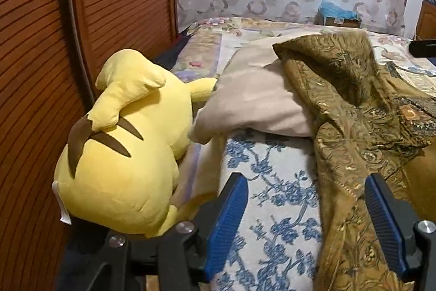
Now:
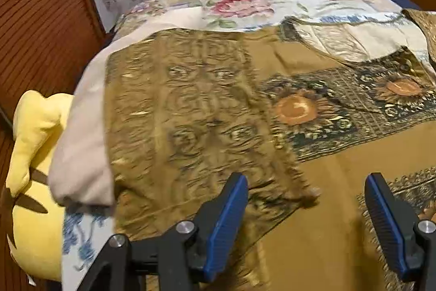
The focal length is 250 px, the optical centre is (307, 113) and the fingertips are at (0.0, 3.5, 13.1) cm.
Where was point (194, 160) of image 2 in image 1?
[356, 122]
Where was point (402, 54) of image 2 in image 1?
out of view
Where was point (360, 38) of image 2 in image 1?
[435, 84]
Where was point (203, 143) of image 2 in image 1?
[356, 116]
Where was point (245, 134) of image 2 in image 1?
[380, 113]
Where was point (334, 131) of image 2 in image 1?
[430, 127]
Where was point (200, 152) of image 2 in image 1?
[359, 117]
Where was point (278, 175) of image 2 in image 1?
[405, 138]
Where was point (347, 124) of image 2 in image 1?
out of view
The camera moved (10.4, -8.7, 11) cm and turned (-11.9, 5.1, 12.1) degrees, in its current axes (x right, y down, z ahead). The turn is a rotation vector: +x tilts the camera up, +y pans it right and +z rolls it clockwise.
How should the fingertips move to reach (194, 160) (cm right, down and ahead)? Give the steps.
Match in image 1: (356, 122)
Lens distortion: too large to triangulate
Depth ≈ 15.1 cm
Right of the camera ≈ -7.5 cm
Down from the camera ≈ 3.1 cm
From the fingertips = (right, down, depth) - fingertips = (-7.5, 3.1, 15.1) - (0.0, 3.5, 13.1) = (-7.5, -0.4, 2.0) cm
Is that point where the fingertips would close? no
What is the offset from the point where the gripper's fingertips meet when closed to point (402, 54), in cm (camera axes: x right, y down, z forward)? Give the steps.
Match in image 1: out of view, so can't triangulate
Depth ≈ 23.6 cm
Right of the camera ≈ 9.7 cm
Down from the camera ≈ -6.0 cm
From the fingertips = (right, down, depth) - fingertips = (9.7, -6.0, 23.6) - (0.0, 3.5, 13.1) = (9.7, -9.5, 10.5) cm
Is that point where the fingertips would close? no
